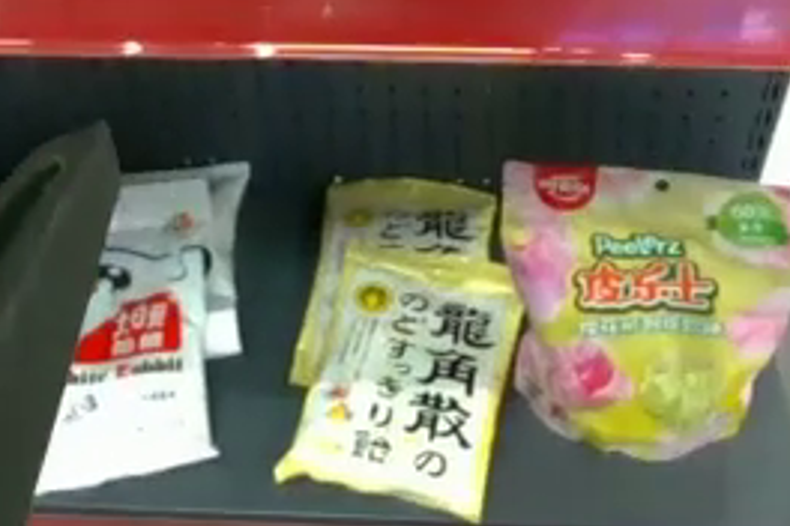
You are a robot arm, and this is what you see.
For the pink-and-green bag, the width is 152 millimetres.
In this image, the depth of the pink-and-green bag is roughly 583 millimetres.
